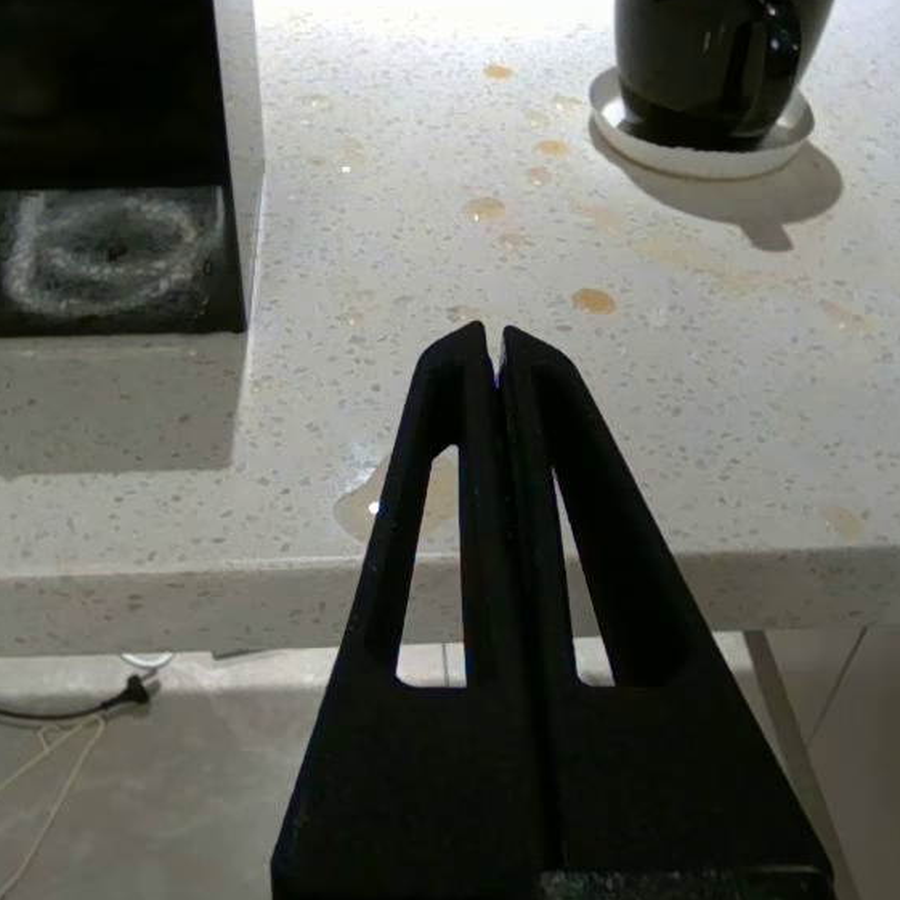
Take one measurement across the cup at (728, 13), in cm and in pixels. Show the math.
True size ≈ 8.6 cm
Opposite edges: (616, 0), (823, 25)
Apparent size = √((823 - 616)² + (25 - 0)²) = 209 px
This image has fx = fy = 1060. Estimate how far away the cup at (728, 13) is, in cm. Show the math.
Depth = focal length · true size / apparent size = 1060 · 8.6 / 209 = 43.6 cm
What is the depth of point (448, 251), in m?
0.43
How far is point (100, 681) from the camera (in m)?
1.30
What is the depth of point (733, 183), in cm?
47.1
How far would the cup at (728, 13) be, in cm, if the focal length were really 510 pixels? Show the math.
Depth = focal length · true size / apparent size = 510 · 8.6 / 209 = 21.0 cm
